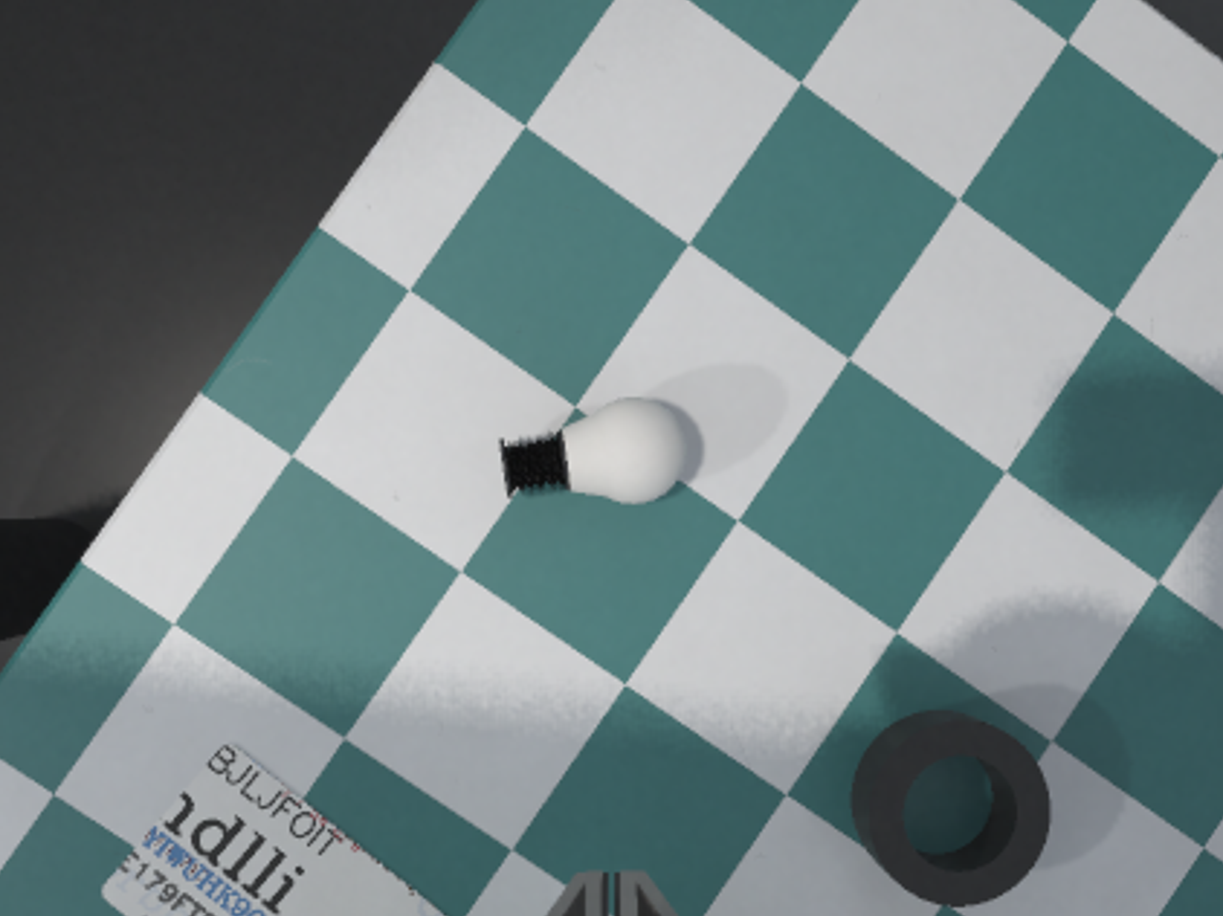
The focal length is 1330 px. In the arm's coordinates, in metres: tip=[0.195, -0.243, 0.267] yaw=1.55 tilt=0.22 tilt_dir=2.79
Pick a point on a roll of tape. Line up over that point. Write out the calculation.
Roll of tape: at (1001, 830)
Going straight down, the gripper lands at: (552, 670)
Gap right in the picture ≈ 0.125 m
Gap up in the picture ≈ -0.046 m
Picture right, in the arm's axes = (cos(yaw), sin(yaw)) = (cos(1.55), sin(1.55)) = (0.021, 1.000)
Picture up, in the arm's axes = (-sin(yaw), cos(yaw)) = (-1.000, 0.021)
Move = gap right × picture right + gap up × picture up = 0.125 × (0.021, 1.000) + (-0.046) × (-1.000, 0.021) = (0.049, 0.124) m
Goal = tip + move = (0.195, -0.243) + (0.049, 0.124) = (0.244, -0.119) m
Distance to move = √(0.049² + 0.124²) = 0.133 m
Already lined up (within 0.02 m)? 0.133 ≥ 0.02, so no
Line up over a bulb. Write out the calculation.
Bulb: at (604, 453)
Going straight down, the gripper lands at: (552, 670)
Gap right in the picture ≈ 0.013 m
Gap up in the picture ≈ 0.059 m
Picture right, in the arm's axes = (cos(yaw), sin(yaw)) = (cos(1.55), sin(1.55)) = (0.021, 1.000)
Picture up, in the arm's axes = (-sin(yaw), cos(yaw)) = (-1.000, 0.021)
Move = gap right × picture right + gap up × picture up = 0.013 × (0.021, 1.000) + 0.059 × (-1.000, 0.021) = (-0.059, 0.014) m
Goal = tip + move = (0.195, -0.243) + (-0.059, 0.014) = (0.136, -0.229) m
Distance to move = √((-0.059)² + 0.014²) = 0.061 m
Already lined up (within 0.02 m)? 0.061 ≥ 0.02, so no
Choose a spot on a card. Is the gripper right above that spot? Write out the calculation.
Card: at (282, 908)
Going straight down, the gripper lands at: (552, 670)
Gap right in the picture ≈ -0.075 m
Gap up in the picture ≈ -0.065 m
Picture right, in the arm's axes = (cos(yaw), sin(yaw)) = (cos(1.55), sin(1.55)) = (0.021, 1.000)
Picture up, in the arm's axes = (-sin(yaw), cos(yaw)) = (-1.000, 0.021)
Move = gap right × picture right + gap up × picture up = -0.075 × (0.021, 1.000) + (-0.065) × (-1.000, 0.021) = (0.063, -0.076) m
Goal = tip + move = (0.195, -0.243) + (0.063, -0.076) = (0.258, -0.319) m
Distance to move = √(0.063² + (-0.076)²) = 0.099 m
Lined up (within 0.02 m)? 0.099 ≥ 0.02, so no
